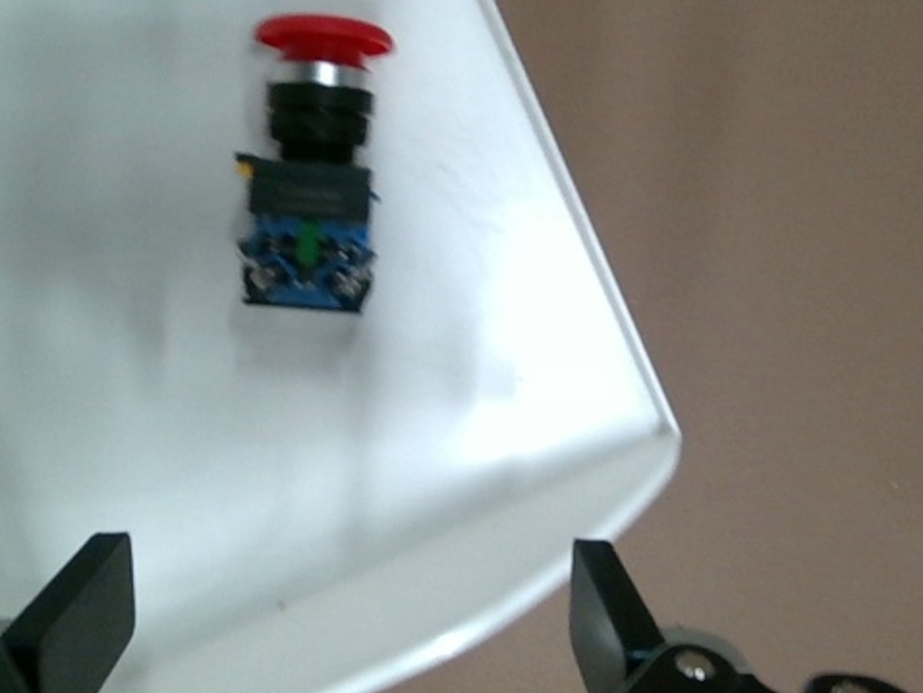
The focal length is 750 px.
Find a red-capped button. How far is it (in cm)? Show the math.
Location: (333, 39)
Edges: (255, 32), (392, 45)
Span in pixels = √((392 − 255)² + (45 − 32)²) = 138 px
Actual span ≈ 3.8 cm
Depth = focal length × actual span ÷ span in pixels = 750 × 3.8 ÷ 138 = 20.7 cm
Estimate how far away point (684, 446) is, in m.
0.38
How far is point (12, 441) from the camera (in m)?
0.24
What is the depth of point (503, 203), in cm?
24.1
